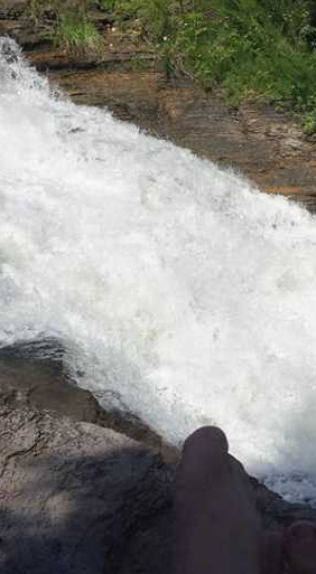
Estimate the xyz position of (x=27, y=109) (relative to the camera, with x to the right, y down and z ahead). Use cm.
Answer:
(-127, -172, 847)

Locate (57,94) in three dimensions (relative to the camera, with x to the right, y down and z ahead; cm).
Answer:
(-102, -194, 887)

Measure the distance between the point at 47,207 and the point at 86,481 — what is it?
16.7 feet

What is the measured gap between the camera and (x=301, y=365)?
5.63 meters

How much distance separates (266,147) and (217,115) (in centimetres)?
62

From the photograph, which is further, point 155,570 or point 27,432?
point 27,432

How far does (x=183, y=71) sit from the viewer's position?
30.6 feet

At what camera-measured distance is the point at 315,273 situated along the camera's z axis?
271 inches

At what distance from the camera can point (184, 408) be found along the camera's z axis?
487cm

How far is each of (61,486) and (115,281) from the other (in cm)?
417

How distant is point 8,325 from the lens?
524 cm

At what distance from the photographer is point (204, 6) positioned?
1015cm

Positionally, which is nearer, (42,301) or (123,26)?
(42,301)

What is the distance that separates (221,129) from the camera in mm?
8733

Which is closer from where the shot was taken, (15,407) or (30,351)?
(15,407)

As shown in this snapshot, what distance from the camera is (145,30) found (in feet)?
32.0

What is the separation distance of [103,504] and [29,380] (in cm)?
219

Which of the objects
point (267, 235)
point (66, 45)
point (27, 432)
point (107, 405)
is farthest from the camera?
point (66, 45)

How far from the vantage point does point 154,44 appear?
9565 millimetres

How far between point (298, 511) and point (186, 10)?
8.57m

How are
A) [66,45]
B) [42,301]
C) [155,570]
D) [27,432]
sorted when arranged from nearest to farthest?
[155,570], [27,432], [42,301], [66,45]

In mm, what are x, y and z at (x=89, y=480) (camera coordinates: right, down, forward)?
(-166, 468, 2041)

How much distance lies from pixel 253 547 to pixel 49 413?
1.03m
